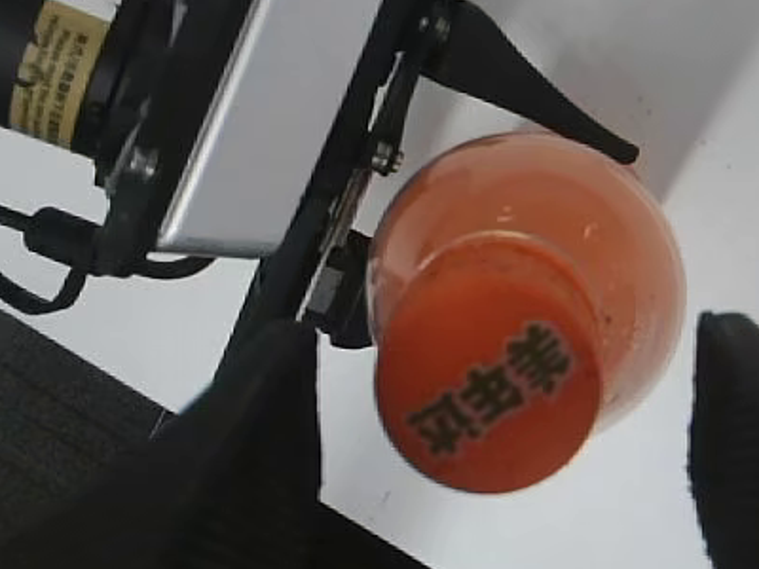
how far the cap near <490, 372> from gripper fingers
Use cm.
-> 0.8 cm.
